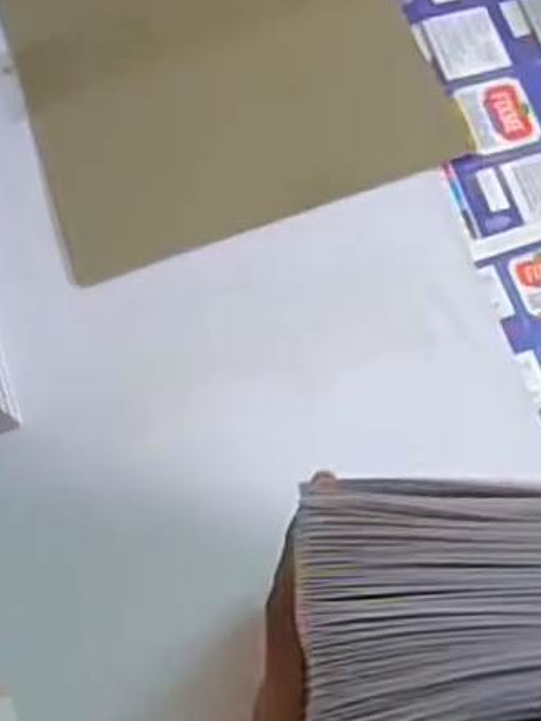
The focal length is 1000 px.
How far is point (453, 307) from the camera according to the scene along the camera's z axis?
47.4 centimetres

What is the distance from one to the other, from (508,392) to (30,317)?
228 millimetres

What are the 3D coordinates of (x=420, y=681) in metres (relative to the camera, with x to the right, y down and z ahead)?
(0.038, 0.081, 0.252)

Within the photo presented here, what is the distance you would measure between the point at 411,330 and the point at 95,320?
0.498 ft

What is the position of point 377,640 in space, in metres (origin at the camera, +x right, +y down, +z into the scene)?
(0.028, 0.070, 0.254)

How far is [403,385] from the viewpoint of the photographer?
46.9cm

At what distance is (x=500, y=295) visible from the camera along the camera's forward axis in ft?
1.55

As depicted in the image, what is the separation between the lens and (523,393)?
45.1 centimetres

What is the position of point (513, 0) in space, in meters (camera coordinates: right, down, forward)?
(0.135, -0.201, 0.536)

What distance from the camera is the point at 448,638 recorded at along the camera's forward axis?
255 millimetres

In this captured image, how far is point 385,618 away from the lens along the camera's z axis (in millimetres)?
256

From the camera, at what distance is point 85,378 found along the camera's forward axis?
0.49 meters

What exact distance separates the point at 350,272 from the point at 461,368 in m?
0.07

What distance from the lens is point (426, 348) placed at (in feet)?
1.54

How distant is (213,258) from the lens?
501mm

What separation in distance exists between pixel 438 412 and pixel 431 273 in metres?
0.07
